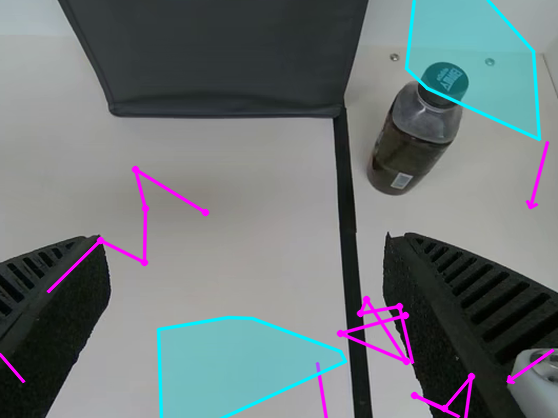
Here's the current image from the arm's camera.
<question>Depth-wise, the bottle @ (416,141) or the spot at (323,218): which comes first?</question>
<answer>The bottle @ (416,141).</answer>
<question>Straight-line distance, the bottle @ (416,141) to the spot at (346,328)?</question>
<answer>~198 mm.</answer>
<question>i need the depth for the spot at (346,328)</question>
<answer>~422 mm.</answer>
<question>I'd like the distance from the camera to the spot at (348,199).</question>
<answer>~489 mm.</answer>
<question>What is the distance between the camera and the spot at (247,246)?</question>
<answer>~455 mm.</answer>
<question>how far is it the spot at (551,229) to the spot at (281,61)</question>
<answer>~371 mm.</answer>
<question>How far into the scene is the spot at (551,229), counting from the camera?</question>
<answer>~487 mm.</answer>
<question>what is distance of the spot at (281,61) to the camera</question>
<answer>~451 mm.</answer>
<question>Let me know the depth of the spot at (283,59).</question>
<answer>~450 mm.</answer>
